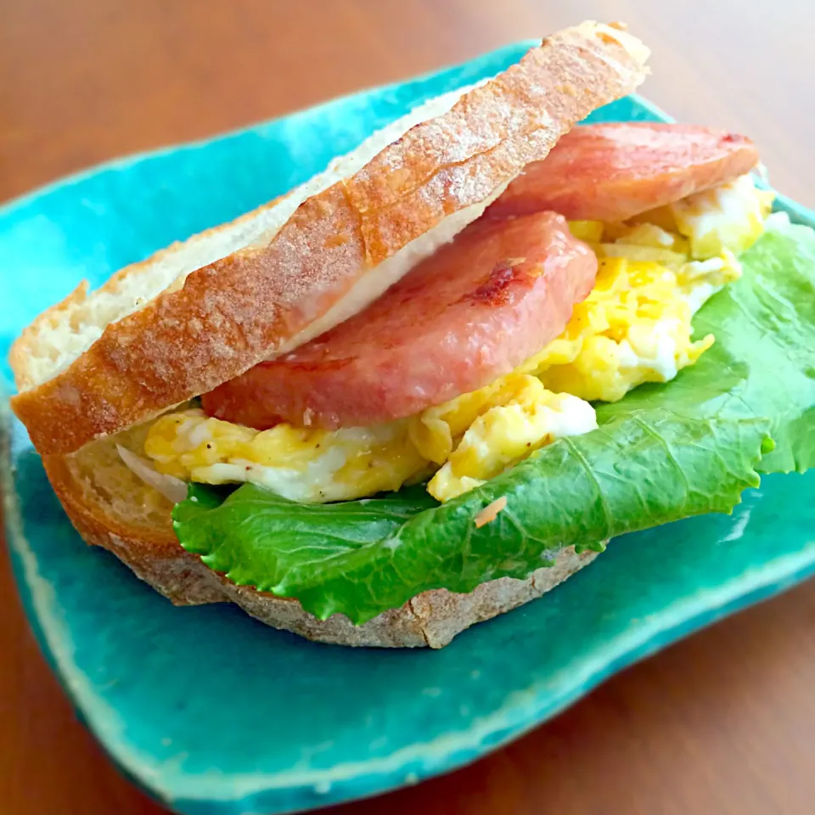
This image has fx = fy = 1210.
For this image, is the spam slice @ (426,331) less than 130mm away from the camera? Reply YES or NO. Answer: NO.
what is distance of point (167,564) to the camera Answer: 251mm.
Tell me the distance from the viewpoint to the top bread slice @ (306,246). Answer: 217mm.
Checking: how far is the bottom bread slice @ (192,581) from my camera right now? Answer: 255mm.
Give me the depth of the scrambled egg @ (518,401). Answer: 224mm.
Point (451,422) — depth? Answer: 227mm.
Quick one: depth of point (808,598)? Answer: 239mm.
